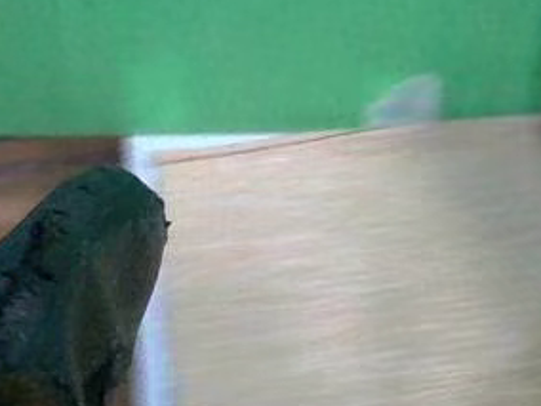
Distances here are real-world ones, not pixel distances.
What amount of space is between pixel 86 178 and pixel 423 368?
0.664ft

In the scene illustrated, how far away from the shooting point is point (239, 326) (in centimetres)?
29.3

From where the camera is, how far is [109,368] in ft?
0.279

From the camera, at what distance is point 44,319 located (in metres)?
0.072

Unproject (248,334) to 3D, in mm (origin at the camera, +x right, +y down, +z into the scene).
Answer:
(-7, 48, 290)

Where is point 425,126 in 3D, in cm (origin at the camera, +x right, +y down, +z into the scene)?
(8.6, -4.2, 42.2)

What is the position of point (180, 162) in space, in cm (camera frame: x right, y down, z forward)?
(-4.5, -2.1, 39.8)

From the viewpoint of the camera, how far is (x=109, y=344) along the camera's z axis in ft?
0.281

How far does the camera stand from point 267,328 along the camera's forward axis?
11.48 inches

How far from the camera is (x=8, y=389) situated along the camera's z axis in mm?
66

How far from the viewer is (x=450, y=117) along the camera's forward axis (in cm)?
42.3

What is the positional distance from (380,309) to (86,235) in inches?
8.93

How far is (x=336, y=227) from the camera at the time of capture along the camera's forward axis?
345mm

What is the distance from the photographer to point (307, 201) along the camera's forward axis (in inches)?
14.31

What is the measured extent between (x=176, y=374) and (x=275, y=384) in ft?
0.113
